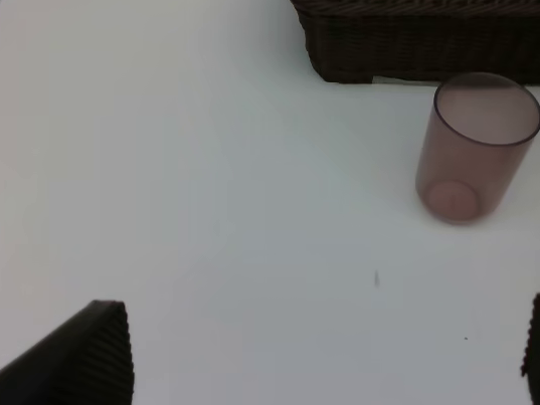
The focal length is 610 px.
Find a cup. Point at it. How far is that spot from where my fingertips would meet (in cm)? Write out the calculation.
Where the fingertips would meet: at (329, 316), depth ~ 12.4 cm
Cup: at (478, 149), depth ~ 37.7 cm
Ahead = object depth - fingertip depth = 37.7 - 12.4 = 25.3 cm
Right of the fingertips ~ 9.9 cm
Down from the fingertips ~ -4.2 cm
Straight-line distance = sqrt(ahead**2 + right**2 + down**2) = sqrt(25.3**2 + 9.9**2 + (-4.2)**2) = 27.5 cm
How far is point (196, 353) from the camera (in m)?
0.374
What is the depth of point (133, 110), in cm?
50.4
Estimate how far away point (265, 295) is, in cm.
40.1
